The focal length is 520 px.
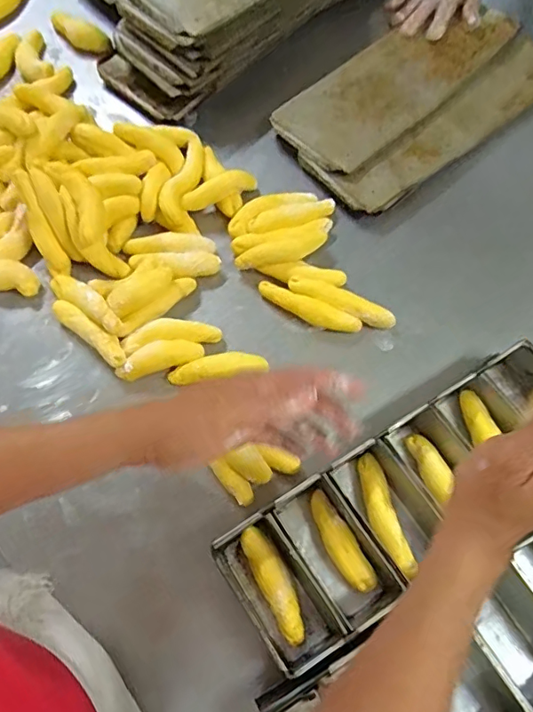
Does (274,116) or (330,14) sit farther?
(330,14)

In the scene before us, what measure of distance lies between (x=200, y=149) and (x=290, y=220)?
0.187 metres

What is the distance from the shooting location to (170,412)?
34.6cm

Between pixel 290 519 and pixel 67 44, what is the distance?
876mm

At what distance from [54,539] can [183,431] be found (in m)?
0.361

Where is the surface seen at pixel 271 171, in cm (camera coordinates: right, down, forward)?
(0.7, -28.6, 82.8)

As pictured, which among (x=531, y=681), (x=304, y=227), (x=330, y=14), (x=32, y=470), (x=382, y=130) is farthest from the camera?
(x=330, y=14)

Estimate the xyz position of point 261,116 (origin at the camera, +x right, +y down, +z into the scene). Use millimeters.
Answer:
(-8, -381, 858)

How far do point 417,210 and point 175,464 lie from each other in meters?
0.613

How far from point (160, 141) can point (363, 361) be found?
0.447 m

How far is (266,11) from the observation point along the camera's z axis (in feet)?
2.697

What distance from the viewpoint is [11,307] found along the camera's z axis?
0.711 meters

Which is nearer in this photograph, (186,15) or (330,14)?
(186,15)

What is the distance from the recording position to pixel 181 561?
0.597 m

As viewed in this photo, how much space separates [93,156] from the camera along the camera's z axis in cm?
78.3

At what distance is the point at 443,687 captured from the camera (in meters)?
0.312

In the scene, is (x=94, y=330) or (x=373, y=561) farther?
(x=94, y=330)

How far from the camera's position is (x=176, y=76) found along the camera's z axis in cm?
82.1

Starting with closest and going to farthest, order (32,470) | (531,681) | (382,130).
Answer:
1. (32,470)
2. (531,681)
3. (382,130)

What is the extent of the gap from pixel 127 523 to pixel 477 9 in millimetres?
1057

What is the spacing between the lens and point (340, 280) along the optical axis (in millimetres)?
742

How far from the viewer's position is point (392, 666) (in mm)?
324

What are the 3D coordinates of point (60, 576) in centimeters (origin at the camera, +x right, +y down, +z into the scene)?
(-23.9, 25.6, 58.1)
